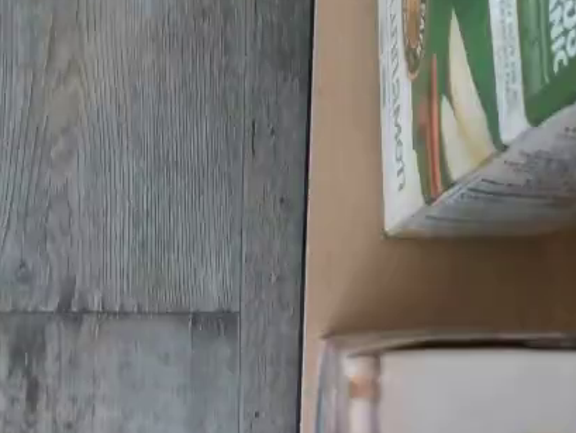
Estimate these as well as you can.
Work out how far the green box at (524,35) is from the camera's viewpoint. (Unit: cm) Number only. 15.8
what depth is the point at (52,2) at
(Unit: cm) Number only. 42.3
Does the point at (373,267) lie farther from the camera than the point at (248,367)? No.
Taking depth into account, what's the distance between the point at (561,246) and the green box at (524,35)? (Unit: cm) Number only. 18.3
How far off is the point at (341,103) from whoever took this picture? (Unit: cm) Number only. 33.4
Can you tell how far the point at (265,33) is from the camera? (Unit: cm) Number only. 42.2
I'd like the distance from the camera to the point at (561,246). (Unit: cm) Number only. 32.5
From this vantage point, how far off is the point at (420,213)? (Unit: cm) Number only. 26.3
